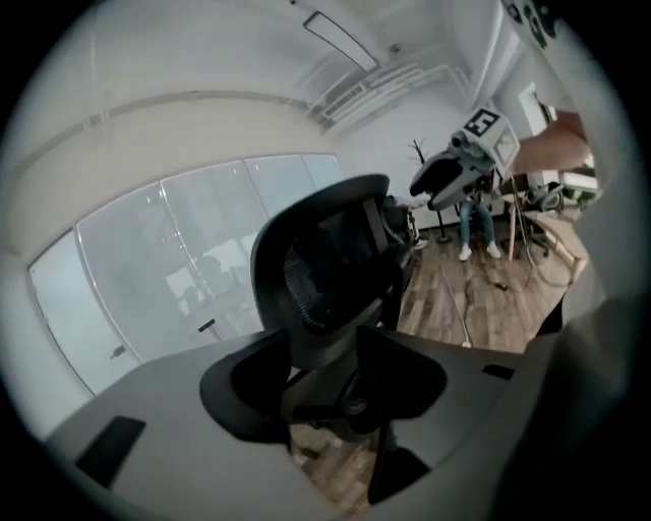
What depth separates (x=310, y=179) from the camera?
8.359 ft

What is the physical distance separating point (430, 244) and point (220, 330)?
11.109 ft

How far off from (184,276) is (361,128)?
4033mm

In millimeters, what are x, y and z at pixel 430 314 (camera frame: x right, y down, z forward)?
(996, 536, 1231)

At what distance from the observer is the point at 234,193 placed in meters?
1.665

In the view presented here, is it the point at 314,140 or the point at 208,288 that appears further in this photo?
the point at 314,140

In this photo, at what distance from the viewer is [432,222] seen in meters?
2.746

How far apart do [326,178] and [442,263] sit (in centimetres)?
251.2

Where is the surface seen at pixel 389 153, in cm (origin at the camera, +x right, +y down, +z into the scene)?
(131.0, -216.1, 265.3)

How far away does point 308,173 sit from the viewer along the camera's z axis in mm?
2525

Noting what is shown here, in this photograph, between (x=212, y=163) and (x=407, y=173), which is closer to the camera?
(x=212, y=163)

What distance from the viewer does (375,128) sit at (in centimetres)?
255.1

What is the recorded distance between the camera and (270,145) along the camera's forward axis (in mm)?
2016

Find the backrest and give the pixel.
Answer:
[326, 266]

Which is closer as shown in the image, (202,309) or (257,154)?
(202,309)

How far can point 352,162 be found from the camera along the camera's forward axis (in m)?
3.204

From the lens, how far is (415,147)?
194.4 cm

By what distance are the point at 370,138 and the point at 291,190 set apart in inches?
85.32
